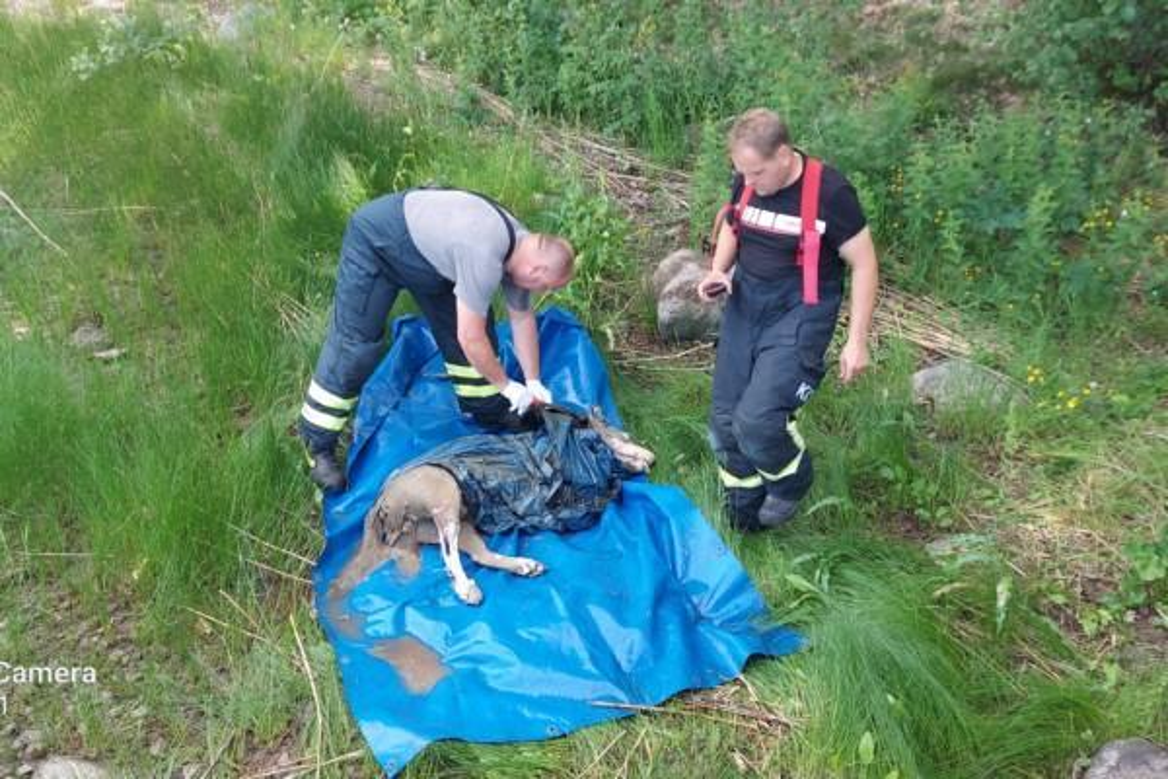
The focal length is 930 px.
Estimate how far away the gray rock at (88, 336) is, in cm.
450.4
